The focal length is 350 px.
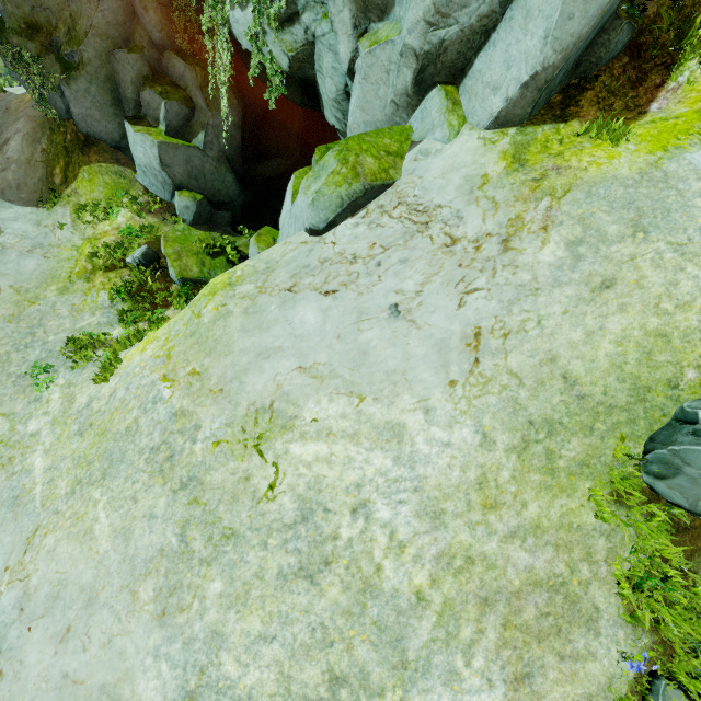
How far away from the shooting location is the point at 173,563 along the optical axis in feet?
18.2

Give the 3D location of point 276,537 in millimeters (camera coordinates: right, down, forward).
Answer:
(-1099, 2776, 5211)

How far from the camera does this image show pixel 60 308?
11.5m

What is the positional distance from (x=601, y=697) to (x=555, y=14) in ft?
29.2

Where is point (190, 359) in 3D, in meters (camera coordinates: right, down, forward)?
(-3.25, 0.19, 7.09)

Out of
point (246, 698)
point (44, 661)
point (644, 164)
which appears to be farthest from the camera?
point (44, 661)

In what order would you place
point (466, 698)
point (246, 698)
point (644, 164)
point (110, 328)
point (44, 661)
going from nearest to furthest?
point (466, 698)
point (246, 698)
point (644, 164)
point (44, 661)
point (110, 328)

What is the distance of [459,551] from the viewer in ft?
15.1

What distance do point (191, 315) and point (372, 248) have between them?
430 centimetres

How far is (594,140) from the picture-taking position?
18.7ft

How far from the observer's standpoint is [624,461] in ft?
14.6

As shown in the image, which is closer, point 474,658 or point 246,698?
point 474,658

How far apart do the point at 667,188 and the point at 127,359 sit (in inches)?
449

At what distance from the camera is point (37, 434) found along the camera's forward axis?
8836 millimetres

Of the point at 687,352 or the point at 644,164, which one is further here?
the point at 644,164

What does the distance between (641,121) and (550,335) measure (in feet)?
13.5

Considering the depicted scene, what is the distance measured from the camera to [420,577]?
4652 mm

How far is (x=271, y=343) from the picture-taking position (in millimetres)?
6473

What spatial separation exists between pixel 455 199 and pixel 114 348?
30.2ft

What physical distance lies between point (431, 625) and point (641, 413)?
12.6 feet

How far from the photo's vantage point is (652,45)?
226 inches

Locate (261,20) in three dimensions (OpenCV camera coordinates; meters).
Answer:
(-2.00, -7.40, 7.86)

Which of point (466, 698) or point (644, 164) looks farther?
point (644, 164)
